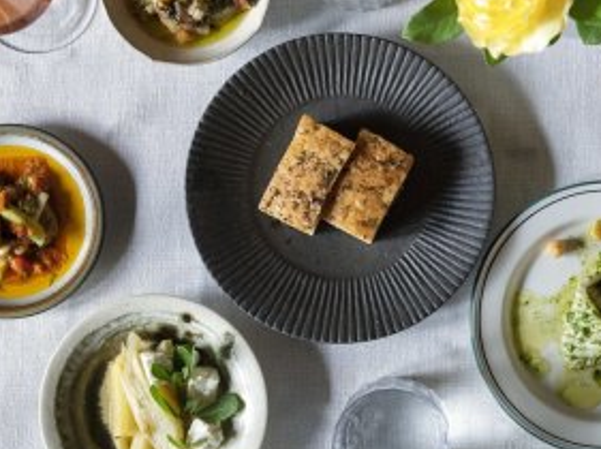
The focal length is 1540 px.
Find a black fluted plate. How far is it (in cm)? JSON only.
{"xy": [332, 257], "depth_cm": 109.5}
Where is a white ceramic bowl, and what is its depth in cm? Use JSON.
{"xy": [86, 424], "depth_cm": 110.1}
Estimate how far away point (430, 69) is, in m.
1.080
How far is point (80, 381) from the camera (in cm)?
109.9
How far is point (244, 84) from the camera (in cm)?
108.4
